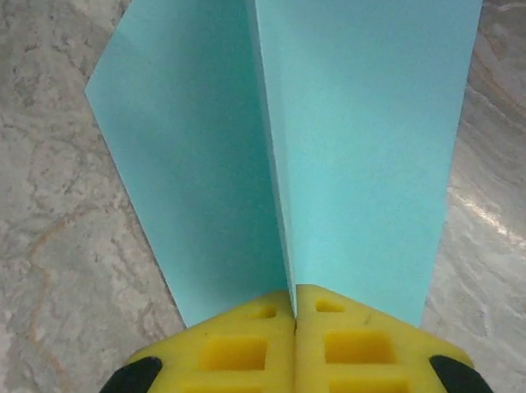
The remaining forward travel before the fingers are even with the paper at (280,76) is 1.9 inches.
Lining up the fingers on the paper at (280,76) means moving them 0.1 inches left and 1.5 inches up.
